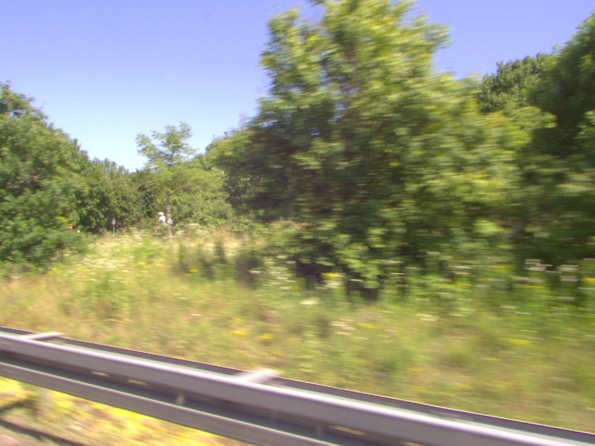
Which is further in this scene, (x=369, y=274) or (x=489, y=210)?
(x=489, y=210)

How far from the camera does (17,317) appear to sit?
7009 millimetres

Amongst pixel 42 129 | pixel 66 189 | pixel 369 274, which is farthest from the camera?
pixel 42 129

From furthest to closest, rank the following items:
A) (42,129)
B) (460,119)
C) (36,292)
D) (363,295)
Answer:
1. (42,129)
2. (36,292)
3. (460,119)
4. (363,295)

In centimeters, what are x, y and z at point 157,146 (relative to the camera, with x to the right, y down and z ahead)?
(-561, -293, 1869)

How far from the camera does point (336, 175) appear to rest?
714cm

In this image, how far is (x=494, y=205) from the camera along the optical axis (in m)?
6.38

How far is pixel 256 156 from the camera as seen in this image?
7.62 meters

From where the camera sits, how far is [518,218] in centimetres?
709

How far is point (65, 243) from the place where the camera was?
35.6 feet

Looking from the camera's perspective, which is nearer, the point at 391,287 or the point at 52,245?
the point at 391,287

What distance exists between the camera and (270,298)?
642 cm

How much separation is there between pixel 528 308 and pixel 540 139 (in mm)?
17732

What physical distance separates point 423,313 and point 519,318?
1.09 m

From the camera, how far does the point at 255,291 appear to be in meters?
6.92

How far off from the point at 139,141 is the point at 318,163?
13.8m

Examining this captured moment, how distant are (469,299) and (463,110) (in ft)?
9.87

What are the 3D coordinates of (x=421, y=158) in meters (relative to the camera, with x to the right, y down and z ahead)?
(1.73, -0.87, 6.96)

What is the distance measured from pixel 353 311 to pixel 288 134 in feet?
10.1

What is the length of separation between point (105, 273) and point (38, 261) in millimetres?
4547

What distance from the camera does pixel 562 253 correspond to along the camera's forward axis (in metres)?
5.86

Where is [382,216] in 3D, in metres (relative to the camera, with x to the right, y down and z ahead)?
(1.16, -0.08, 6.75)

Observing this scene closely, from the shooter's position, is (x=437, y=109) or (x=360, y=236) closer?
(x=437, y=109)
